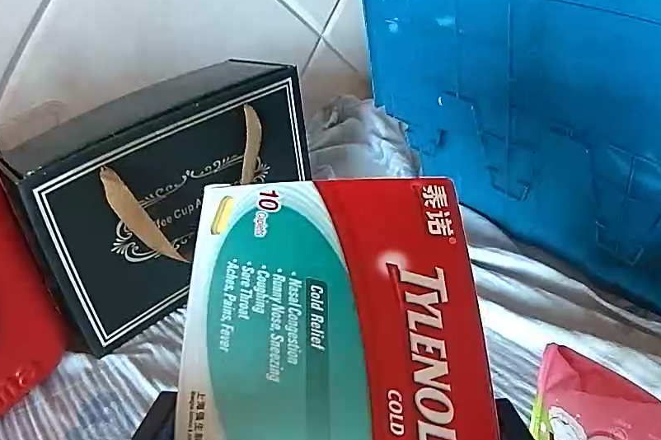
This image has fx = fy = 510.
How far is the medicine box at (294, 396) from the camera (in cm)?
10.8
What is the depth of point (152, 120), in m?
0.378
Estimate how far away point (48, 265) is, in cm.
35.6
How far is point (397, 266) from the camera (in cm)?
11.7
